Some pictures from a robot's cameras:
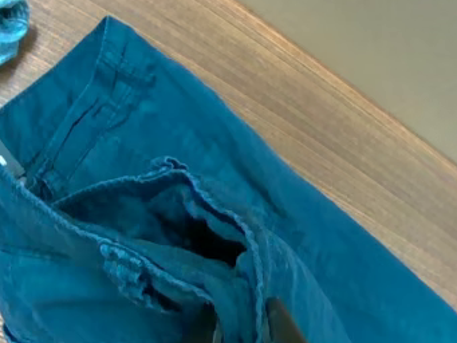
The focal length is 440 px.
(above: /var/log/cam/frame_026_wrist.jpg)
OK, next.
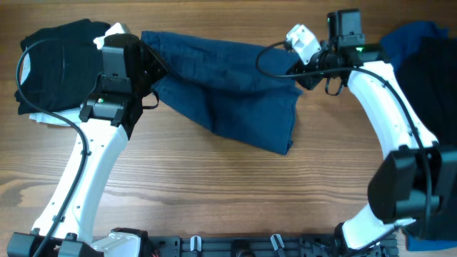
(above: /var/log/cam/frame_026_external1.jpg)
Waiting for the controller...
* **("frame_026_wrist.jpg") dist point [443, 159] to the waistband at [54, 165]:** 17.8in
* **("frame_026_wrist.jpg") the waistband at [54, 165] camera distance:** 11.7in
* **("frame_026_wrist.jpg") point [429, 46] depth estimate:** 15.9in
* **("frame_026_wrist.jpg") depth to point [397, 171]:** 19.1in
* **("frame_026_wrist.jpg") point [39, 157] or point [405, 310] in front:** point [39, 157]
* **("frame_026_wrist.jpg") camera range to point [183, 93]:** 14.0in
